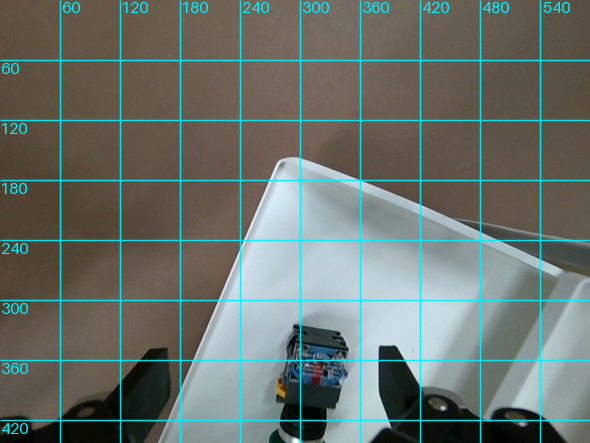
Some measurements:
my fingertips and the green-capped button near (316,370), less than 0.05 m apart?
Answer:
No.
